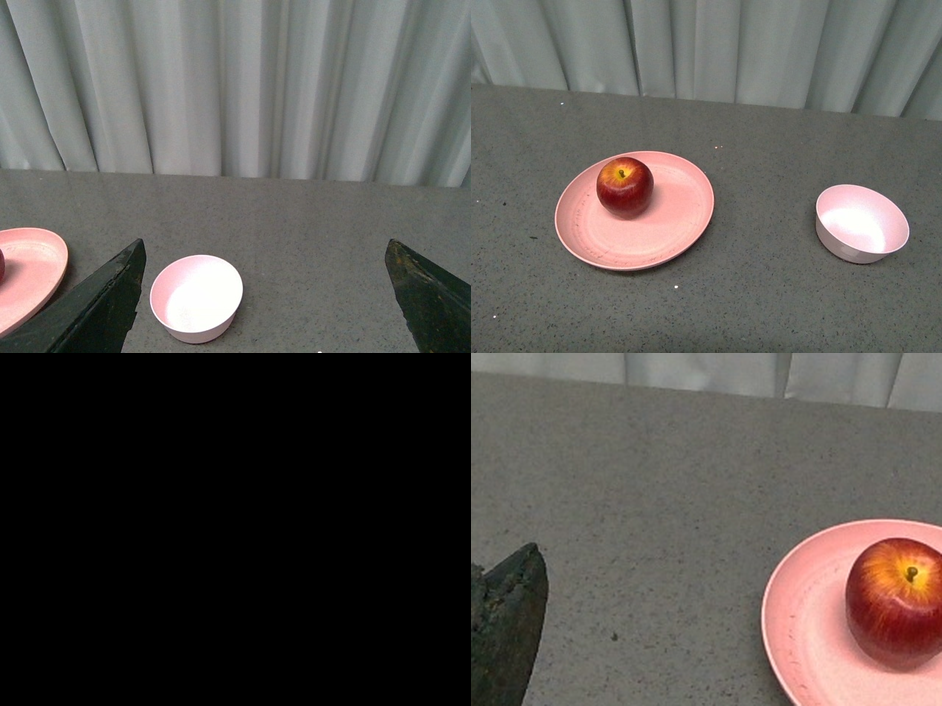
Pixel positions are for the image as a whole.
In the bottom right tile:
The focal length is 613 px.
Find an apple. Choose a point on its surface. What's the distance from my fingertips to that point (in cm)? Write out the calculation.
Where the fingertips would meet: at (801, 566), depth ≈ 10.2 cm
Apple: at (904, 601), depth ≈ 38.7 cm
Ahead = object depth - fingertip depth = 38.7 - 10.2 = 28.5 cm
Right of the fingertips ≈ 9.4 cm
Down from the fingertips ≈ 7.4 cm
Straight-line distance = √(ahead² + right² + down²) = √(28.5² + 9.4² + 7.4²) = 30.9 cm
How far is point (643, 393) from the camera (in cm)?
74.5
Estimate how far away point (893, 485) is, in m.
0.61
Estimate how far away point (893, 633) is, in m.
0.39
